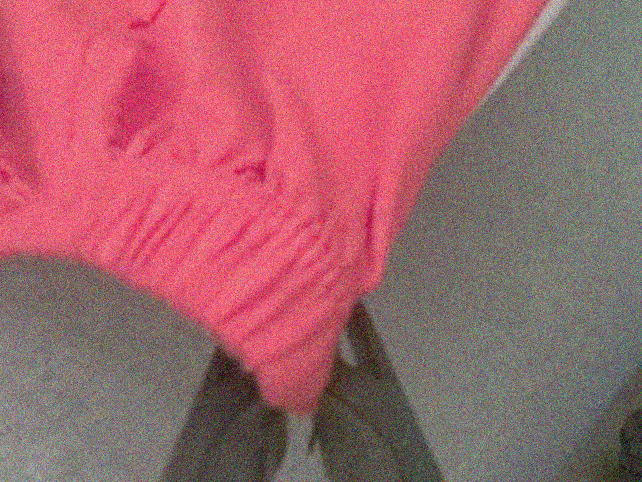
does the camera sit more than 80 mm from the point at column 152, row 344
Yep

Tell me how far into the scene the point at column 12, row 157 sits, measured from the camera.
139 mm

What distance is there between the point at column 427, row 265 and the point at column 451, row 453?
59 mm

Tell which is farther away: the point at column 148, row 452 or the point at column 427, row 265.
The point at column 427, row 265

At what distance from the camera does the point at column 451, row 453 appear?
200 mm

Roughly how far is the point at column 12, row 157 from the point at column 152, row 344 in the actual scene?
65 mm

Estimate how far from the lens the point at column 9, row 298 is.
172 mm

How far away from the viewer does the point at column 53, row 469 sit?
160 mm

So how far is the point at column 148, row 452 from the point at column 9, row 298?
55 mm

